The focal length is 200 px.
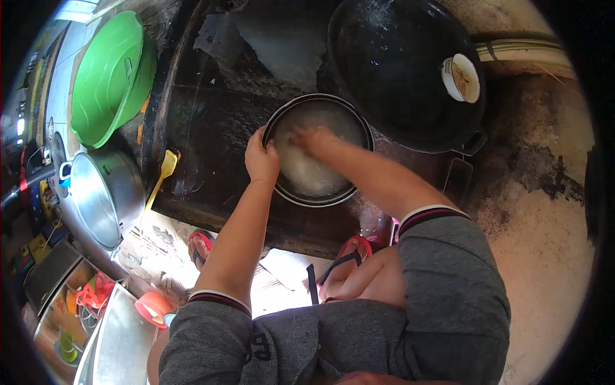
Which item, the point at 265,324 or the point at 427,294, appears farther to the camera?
the point at 265,324

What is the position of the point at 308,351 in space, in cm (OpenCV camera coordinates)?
(0.8, 15.0, 14.8)

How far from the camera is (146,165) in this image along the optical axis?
472 mm

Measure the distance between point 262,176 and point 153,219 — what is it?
18.50 inches

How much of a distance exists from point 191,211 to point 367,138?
54.0cm

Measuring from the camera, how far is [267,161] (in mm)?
360

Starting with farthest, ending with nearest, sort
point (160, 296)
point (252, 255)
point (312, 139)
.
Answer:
point (160, 296), point (312, 139), point (252, 255)

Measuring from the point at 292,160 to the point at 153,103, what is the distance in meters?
0.457

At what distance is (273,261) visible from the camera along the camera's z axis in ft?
1.806

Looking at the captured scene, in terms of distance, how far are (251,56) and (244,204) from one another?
1.334 ft

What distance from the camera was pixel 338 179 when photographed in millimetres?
449

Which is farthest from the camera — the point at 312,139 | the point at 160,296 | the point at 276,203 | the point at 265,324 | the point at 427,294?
the point at 160,296

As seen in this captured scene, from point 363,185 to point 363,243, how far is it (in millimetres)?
290

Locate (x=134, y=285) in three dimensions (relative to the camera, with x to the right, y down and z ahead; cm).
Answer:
(-91.6, 49.1, 71.2)

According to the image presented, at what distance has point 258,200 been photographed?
0.329 meters

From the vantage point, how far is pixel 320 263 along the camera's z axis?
0.556 meters

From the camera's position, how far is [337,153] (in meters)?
0.351

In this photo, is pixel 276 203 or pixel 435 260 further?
pixel 276 203

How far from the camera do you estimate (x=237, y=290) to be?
9.66 inches

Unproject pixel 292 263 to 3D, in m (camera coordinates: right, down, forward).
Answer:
(-0.021, 0.194, 0.553)

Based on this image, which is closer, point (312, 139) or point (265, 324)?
point (265, 324)

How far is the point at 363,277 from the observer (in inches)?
11.95

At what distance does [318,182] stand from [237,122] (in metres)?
0.272
